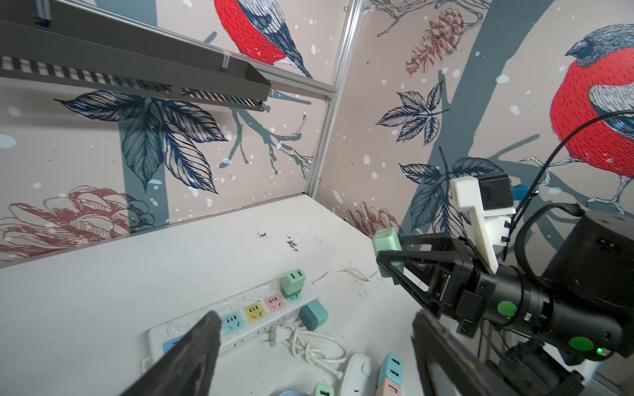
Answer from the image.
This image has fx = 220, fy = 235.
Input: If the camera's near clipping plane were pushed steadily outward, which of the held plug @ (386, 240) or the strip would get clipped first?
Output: the held plug
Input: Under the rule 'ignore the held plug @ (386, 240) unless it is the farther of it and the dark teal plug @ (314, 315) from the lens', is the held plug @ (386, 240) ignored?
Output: yes
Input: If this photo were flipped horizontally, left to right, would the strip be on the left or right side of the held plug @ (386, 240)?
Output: right
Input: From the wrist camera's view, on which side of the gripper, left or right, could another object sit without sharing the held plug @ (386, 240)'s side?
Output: left
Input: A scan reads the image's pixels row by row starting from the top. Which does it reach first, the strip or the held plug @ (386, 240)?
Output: the held plug
